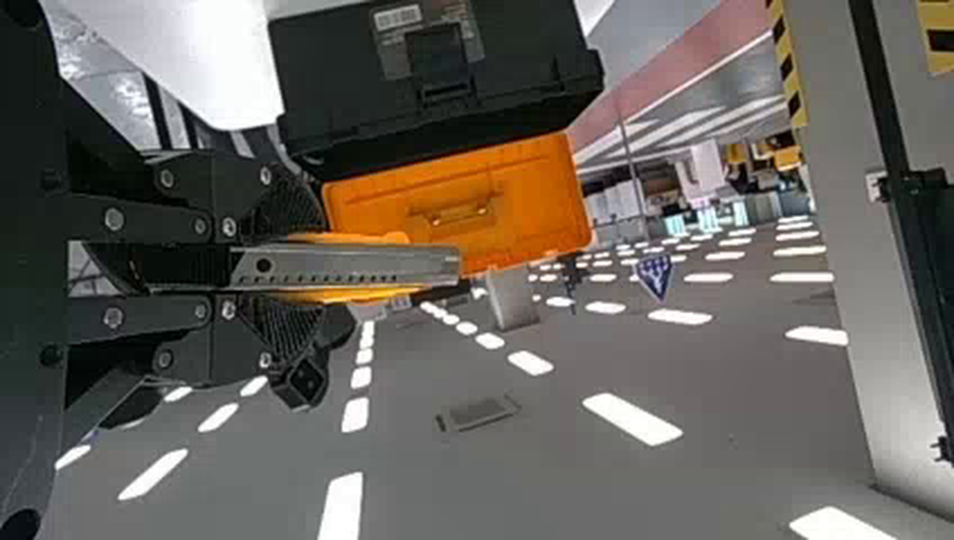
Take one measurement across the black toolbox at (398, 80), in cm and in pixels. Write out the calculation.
Physical size ≈ 32.5 cm
Edge pixels: (286, 104), (583, 41)
Apparent size = √((583 - 286)² + (104 - 41)²) = 304 px
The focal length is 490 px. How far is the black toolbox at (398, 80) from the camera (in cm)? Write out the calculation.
Depth = focal length × physical size / apparent size = 490 × 32.5 / 304 = 52.4 cm
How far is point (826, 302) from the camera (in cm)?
568.7
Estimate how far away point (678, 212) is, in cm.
1054.9
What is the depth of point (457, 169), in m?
0.731
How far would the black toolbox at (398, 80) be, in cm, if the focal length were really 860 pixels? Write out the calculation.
Depth = focal length × physical size / apparent size = 860 × 32.5 / 304 = 91.9 cm
